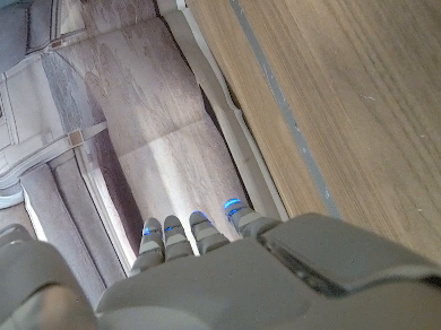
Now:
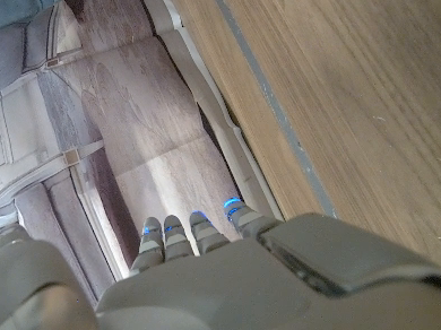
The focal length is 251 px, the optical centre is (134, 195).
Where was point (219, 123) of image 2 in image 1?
[220, 105]
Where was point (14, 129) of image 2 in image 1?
[19, 110]
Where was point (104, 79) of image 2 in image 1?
[107, 61]
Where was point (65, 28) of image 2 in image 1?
[68, 8]
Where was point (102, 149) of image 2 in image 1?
[105, 131]
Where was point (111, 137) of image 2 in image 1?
[114, 118]
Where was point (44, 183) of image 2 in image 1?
[49, 164]
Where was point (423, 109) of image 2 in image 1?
[408, 87]
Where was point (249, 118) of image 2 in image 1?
[249, 99]
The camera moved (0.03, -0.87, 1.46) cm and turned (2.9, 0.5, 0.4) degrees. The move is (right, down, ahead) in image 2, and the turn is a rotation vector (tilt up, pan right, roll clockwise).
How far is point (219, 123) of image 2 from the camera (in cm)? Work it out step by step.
Match in image 1: (220, 105)
Lens distortion: small, but non-square pixels can throw off triangulation
Depth ~ 40.3 cm
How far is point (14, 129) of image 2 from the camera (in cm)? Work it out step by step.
Match in image 1: (19, 110)
Lens distortion: small, but non-square pixels can throw off triangulation
Depth ~ 46.5 cm
